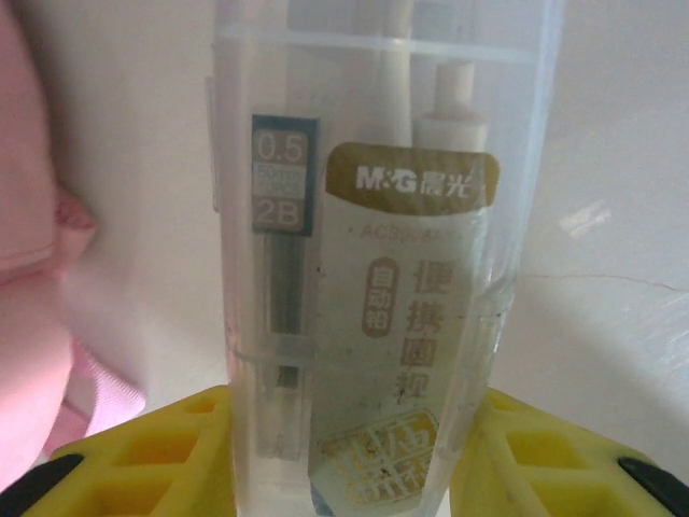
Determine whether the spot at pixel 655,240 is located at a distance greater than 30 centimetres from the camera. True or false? False.
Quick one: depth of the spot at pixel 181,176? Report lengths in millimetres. 139 millimetres, roughly.
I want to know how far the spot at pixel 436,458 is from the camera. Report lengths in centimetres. It's about 7.6 centimetres away.
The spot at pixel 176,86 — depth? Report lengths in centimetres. The camera is 12.8 centimetres from the spot at pixel 176,86.
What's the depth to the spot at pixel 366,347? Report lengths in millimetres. It's roughly 68 millimetres from the lens.
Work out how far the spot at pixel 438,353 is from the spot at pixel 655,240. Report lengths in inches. Just about 4.0 inches.
